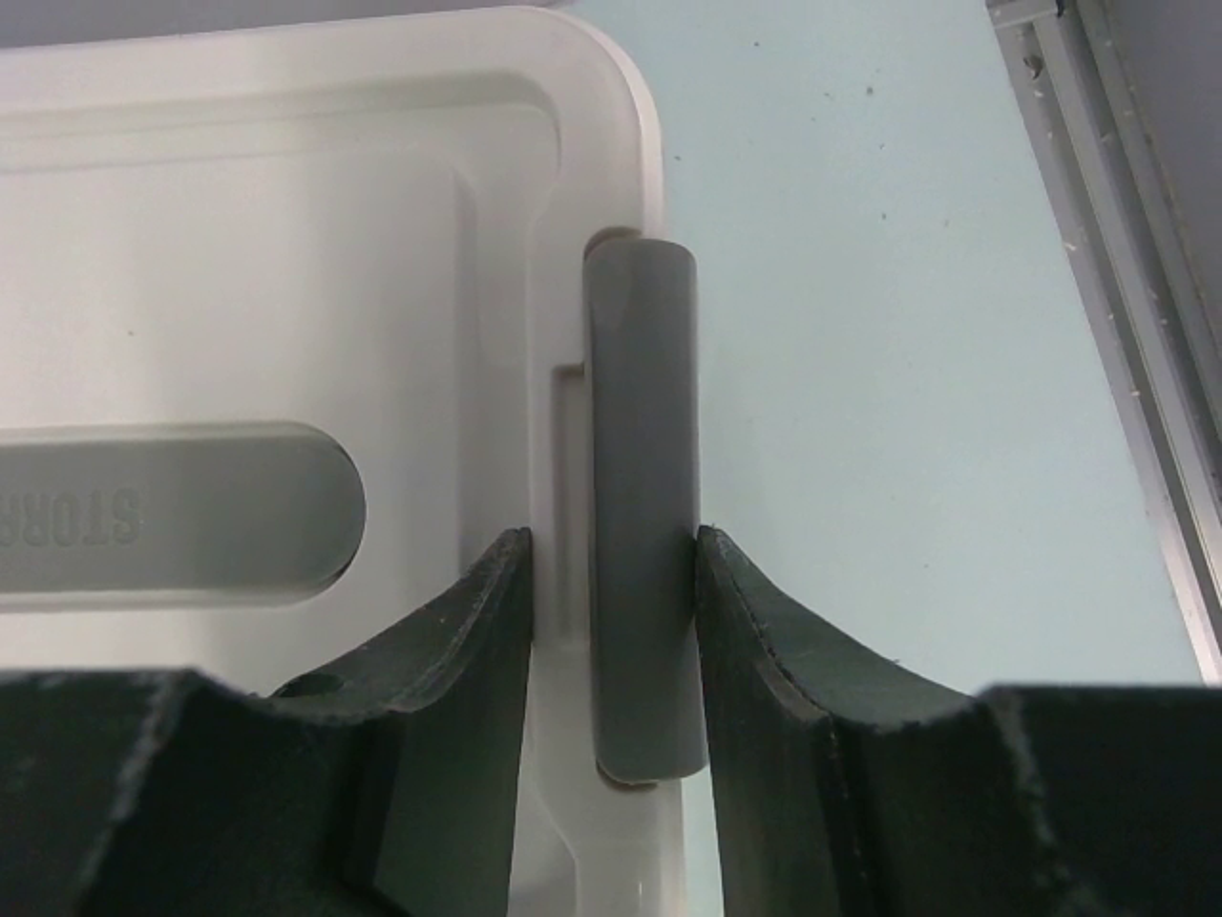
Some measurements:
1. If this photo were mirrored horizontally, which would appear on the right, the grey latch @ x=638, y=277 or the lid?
The lid
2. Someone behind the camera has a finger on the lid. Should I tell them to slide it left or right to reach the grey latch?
Right
